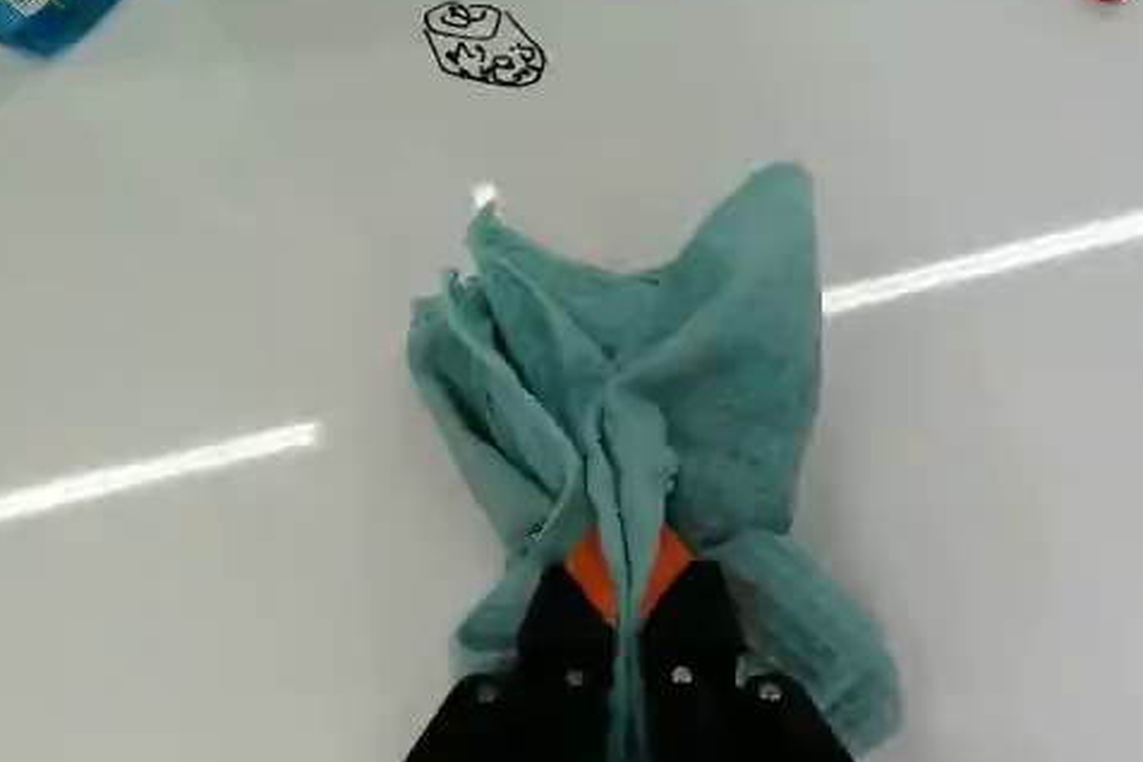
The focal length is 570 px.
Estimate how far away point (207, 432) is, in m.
0.244
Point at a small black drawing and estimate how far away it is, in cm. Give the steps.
Pixel: (482, 44)
Endpoints: (424, 36), (543, 52)
Size in pixels = √((543 - 424)² + (52 - 36)²) = 120 px
Real size ≈ 6.4 cm
Depth = focal length × real size / size in pixels = 570 × 6.4 / 120 = 30.4 cm
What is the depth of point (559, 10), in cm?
29.1
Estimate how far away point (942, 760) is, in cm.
19.4
